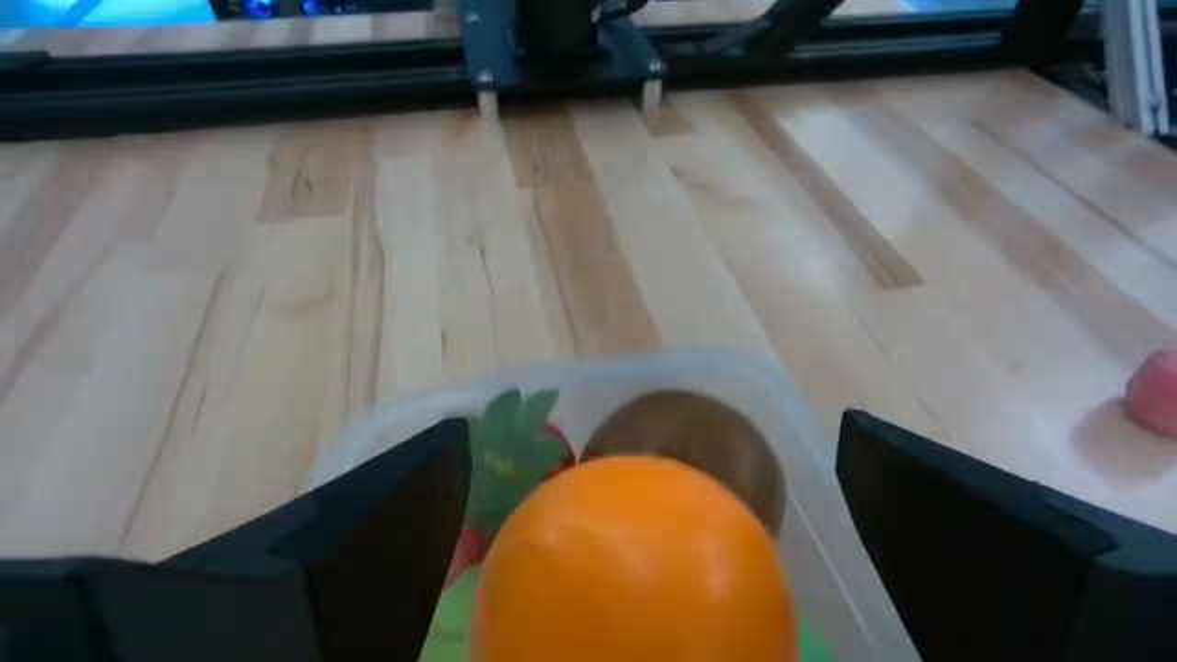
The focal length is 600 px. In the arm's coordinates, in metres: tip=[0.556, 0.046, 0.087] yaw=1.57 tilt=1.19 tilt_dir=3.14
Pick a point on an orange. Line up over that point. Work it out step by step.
Orange: at (635, 559)
Spot straight below the gripper: (631, 633)
Offset right in the picture: about -0.005 m
Offset up in the picture: about -0.028 m (measured parallel to the ground, though from here the point appears above the landing spot)
Picture right, in the arm's axes = (cos(yaw), sin(yaw)) = (cos(1.57), sin(1.57)) = (0.001, 1.000)
Picture up, in the arm's axes = (-sin(yaw), cos(yaw)) = (-1.000, 0.001)
Move = offset right * picture right + offset up * picture up = -0.005 * (0.001, 1.000) + (-0.028) * (-1.000, 0.001) = (0.028, -0.005) m
Goal = tip + move = (0.556, 0.046) + (0.028, -0.005) = (0.584, 0.041) m
Length of the move = sqrt(0.028^2 + (-0.005)^2) = 0.028 m
Lined up to begin with (within 0.02 m)? 0.028 >= 0.02, so no
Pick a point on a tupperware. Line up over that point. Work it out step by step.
Tupperware: at (791, 414)
Spot straight below the gripper: (631, 633)
Offset right in the picture: about 0.063 m
Offset up in the picture: about 0.077 m
Picture right, in the arm's axes = (cos(yaw), sin(yaw)) = (cos(1.57), sin(1.57)) = (0.001, 1.000)
Picture up, in the arm's axes = (-sin(yaw), cos(yaw)) = (-1.000, 0.001)
Move = offset right * picture right + offset up * picture up = 0.063 * (0.001, 1.000) + 0.077 * (-1.000, 0.001) = (-0.077, 0.063) m
Goal = tip + move = (0.556, 0.046) + (-0.077, 0.063) = (0.479, 0.109) m
Length of the move = sqrt((-0.077)^2 + 0.063^2) = 0.099 m
Lined up to begin with (within 0.02 m)? 0.099 >= 0.02, so no
